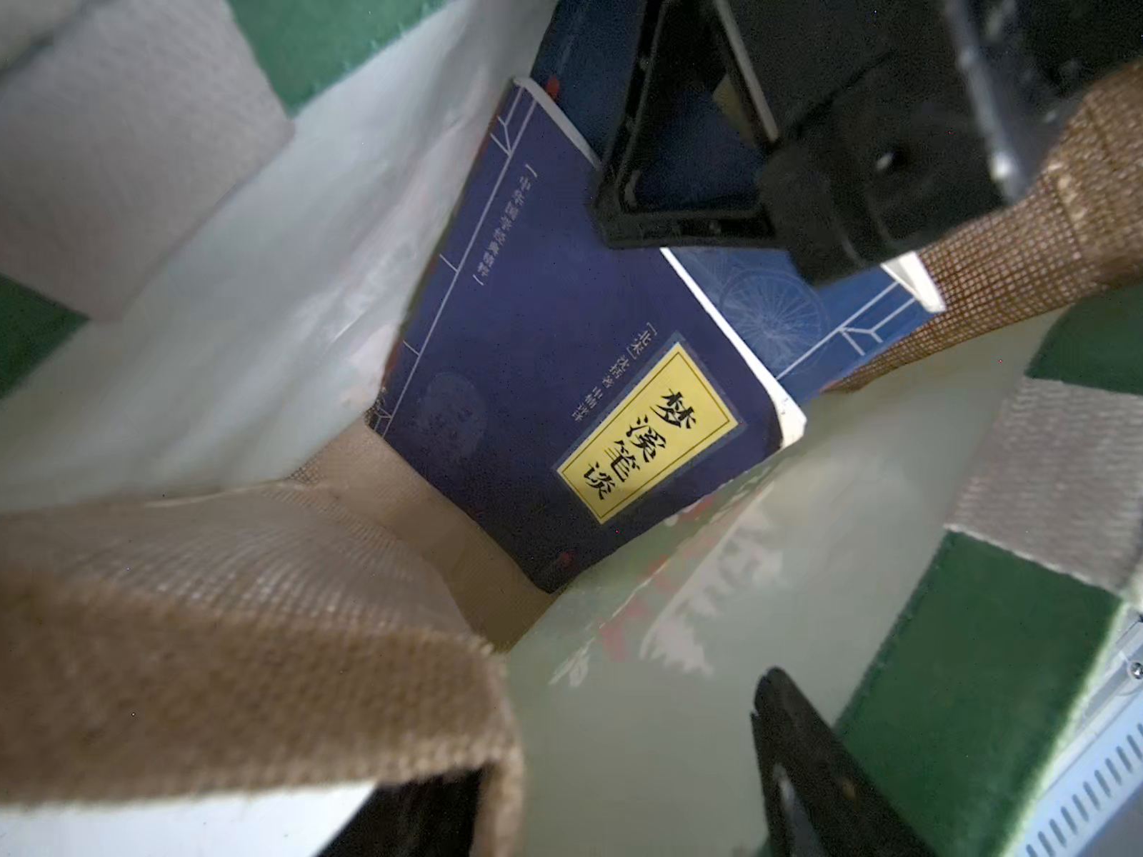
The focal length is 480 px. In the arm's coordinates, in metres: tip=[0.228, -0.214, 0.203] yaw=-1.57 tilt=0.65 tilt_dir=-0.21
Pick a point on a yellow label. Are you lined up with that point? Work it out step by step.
Yellow label: pixel (670, 418)
Spot straight below the gripper: (572, 577)
Error right in the image ≈ 0.030 m
Error up in the image ≈ 0.065 m
Image right, in the arm's axes = (cos(yaw), sin(yaw)) = (cos(-1.57), sin(-1.57)) = (0.001, -1.000)
Image up, in the arm's axes = (-sin(yaw), cos(yaw)) = (1.000, 0.001)
Move = error right * image right + error up * image up = 0.030 * (0.001, -1.000) + 0.065 * (1.000, 0.001) = (0.065, -0.030) m
New position = tip + move = (0.228, -0.214) + (0.065, -0.030) = (0.293, -0.244) m
Distance to move = sqrt(0.065^2 + (-0.030)^2) = 0.072 m
Lined up (within 0.02 m)? 0.072 >= 0.02, so no
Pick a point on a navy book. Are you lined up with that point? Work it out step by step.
Navy book: pixel (579, 400)
Spot straight below the gripper: (572, 577)
Error right in the image ≈ -0.002 m
Error up in the image ≈ 0.073 m
Image right, in the arm's axes = (cos(yaw), sin(yaw)) = (cos(-1.57), sin(-1.57)) = (0.001, -1.000)
Image up, in the arm's axes = (-sin(yaw), cos(yaw)) = (1.000, 0.001)
Move = error right * image right + error up * image up = -0.002 * (0.001, -1.000) + 0.073 * (1.000, 0.001) = (0.073, 0.002) m
New position = tip + move = (0.228, -0.214) + (0.073, 0.002) = (0.301, -0.212) m
Distance to move = sqrt(0.073^2 + 0.002^2) = 0.073 m
Lined up (within 0.02 m)? 0.073 >= 0.02, so no
